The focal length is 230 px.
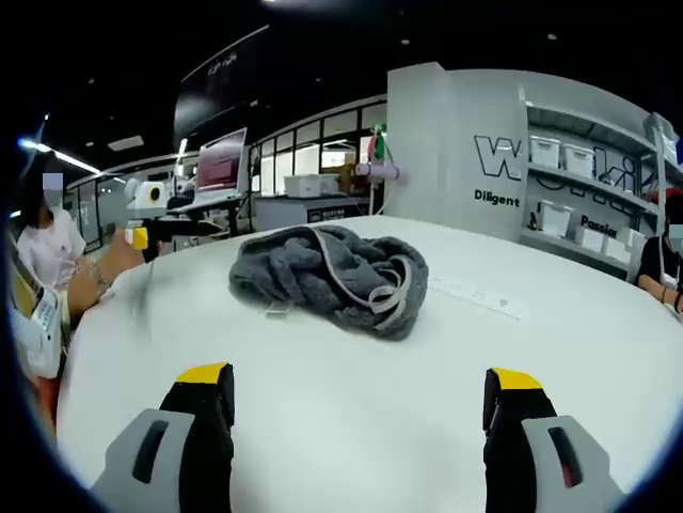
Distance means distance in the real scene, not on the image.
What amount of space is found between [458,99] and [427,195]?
1.304 m

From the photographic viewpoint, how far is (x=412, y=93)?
213.6 cm

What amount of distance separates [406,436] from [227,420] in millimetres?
117

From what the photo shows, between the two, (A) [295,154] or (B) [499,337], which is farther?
(A) [295,154]

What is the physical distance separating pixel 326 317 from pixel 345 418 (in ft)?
0.457

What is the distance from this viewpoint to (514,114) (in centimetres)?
156.5

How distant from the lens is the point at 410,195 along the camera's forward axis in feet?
8.520

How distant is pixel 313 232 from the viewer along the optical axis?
309 millimetres

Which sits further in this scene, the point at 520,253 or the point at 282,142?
the point at 282,142

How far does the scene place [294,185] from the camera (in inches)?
93.66

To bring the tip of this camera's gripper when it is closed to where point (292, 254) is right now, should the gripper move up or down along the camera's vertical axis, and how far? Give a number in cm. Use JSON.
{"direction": "up", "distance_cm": 7.0}

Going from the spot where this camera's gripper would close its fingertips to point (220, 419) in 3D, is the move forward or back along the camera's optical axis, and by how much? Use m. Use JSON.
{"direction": "back", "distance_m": 0.063}

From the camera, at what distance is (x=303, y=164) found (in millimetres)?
4912

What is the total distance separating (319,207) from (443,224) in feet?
4.764

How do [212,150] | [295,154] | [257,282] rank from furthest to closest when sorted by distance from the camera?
[295,154] → [212,150] → [257,282]

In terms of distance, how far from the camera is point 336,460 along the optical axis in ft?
0.343

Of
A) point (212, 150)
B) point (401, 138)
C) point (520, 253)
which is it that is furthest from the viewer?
point (401, 138)

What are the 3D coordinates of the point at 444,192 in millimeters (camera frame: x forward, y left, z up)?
(2394, -1052, 863)

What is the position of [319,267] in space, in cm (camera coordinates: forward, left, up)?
(27.7, 4.3, -0.1)

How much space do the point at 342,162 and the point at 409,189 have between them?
6.997 feet

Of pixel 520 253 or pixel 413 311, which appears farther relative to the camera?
pixel 520 253

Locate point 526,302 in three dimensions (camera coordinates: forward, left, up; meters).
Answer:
(0.294, -0.288, -0.060)

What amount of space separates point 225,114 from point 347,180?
89.95 inches

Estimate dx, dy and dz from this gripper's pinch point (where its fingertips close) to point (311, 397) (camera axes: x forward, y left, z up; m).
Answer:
(0.028, 0.046, -0.048)

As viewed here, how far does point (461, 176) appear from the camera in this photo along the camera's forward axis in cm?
223.2

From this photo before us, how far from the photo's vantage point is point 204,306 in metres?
0.267

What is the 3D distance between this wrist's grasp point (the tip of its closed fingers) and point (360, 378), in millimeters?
65
